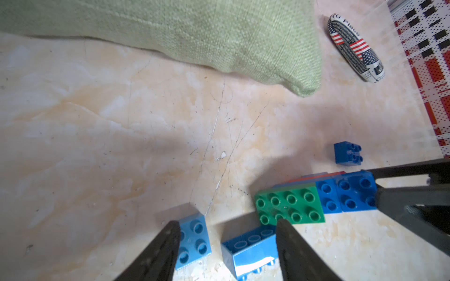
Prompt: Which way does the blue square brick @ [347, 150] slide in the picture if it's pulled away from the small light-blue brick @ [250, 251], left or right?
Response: right

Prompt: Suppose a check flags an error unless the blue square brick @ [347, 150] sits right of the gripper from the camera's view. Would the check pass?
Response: yes

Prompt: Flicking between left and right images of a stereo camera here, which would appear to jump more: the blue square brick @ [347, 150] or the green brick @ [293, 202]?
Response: the green brick

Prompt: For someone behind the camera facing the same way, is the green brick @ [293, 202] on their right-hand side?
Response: yes

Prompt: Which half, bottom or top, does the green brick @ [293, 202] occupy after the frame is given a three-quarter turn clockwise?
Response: top

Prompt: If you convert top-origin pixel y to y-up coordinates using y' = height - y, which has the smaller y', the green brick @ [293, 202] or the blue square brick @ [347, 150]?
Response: the green brick

